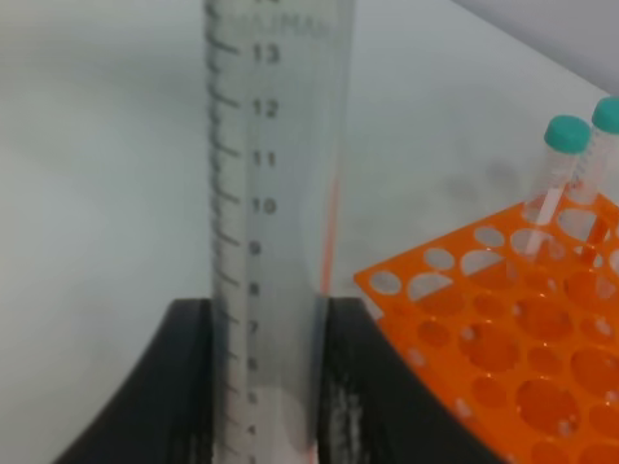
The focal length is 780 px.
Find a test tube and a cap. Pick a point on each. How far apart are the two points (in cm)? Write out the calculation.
Test tube: at (615, 114), depth ≈ 42.0 cm
Cap: at (569, 132), depth ≈ 40.6 cm
Offset in the image plane ≈ 3.2 cm
Depth offset = 42.0 - 40.6 = 1.4 cm
Total distance = √(offset in the image plane² + depth offset²) = √(3.2² + 1.4²) = 3.5 cm
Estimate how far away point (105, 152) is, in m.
0.555
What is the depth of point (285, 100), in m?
0.082
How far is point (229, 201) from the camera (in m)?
0.090
